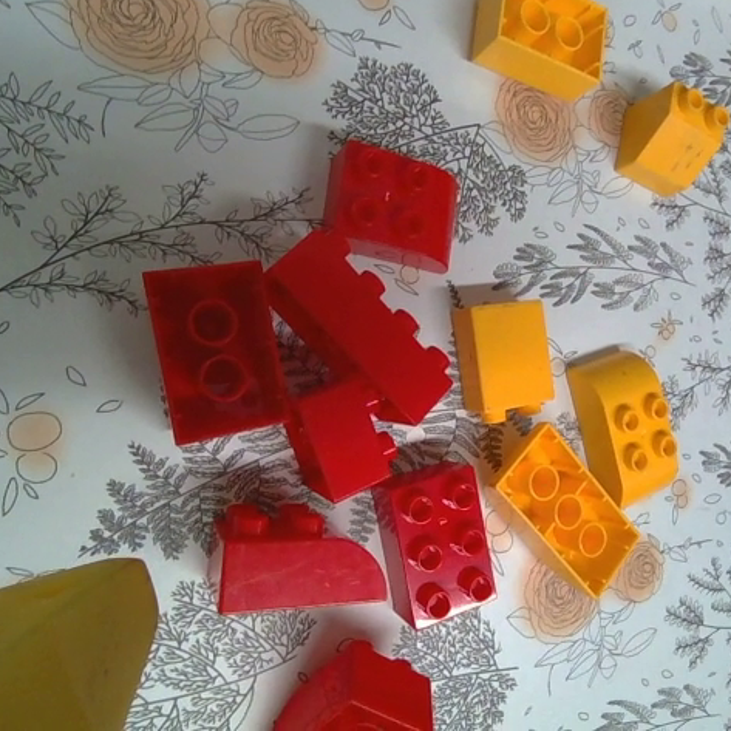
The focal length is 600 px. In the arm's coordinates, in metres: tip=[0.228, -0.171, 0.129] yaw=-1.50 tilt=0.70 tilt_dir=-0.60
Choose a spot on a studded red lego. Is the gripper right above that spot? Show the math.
Studded red lego: pixel (433, 538)
Spot straight below the gripper: (296, 498)
Error right in the picture ≈ 0.044 m
Error up in the picture ≈ -0.016 m
Picture right, in the arm's axes = (cos(yaw), sin(yaw)) = (cos(-1.50), sin(-1.50)) = (0.071, -0.997)
Picture up, in the arm's axes = (-sin(yaw), cos(yaw)) = (0.997, 0.071)
Move = error right × picture right + error up × picture up = 0.044 × (0.071, -0.997) + (-0.016) × (0.997, 0.071) = (-0.013, -0.045) m
Target = tip + move = (0.228, -0.171) + (-0.013, -0.045) = (0.215, -0.216) m
Distance to move = √((-0.013)² + (-0.045)²) = 0.047 m
Lined up (within 0.02 m)? 0.047 ≥ 0.02, so no
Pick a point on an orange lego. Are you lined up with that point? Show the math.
Orange lego: pixel (674, 129)
Spot straight below the gripper: (296, 498)
Error right in the picture ≈ 0.149 m
Error up in the picture ≈ 0.140 m
Picture right, in the arm's axes = (cos(yaw), sin(yaw)) = (cos(-1.50), sin(-1.50)) = (0.071, -0.997)
Picture up, in the arm's axes = (-sin(yaw), cos(yaw)) = (0.997, 0.071)
Move = error right × picture right + error up × picture up = 0.149 × (0.071, -0.997) + 0.140 × (0.997, 0.071) = (0.150, -0.139) m
Target = tip + move = (0.228, -0.171) + (0.150, -0.139) = (0.378, -0.310) m
Distance to move = √(0.150² + (-0.139)²) = 0.205 m
Lined up (within 0.02 m)? 0.205 ≥ 0.02, so no
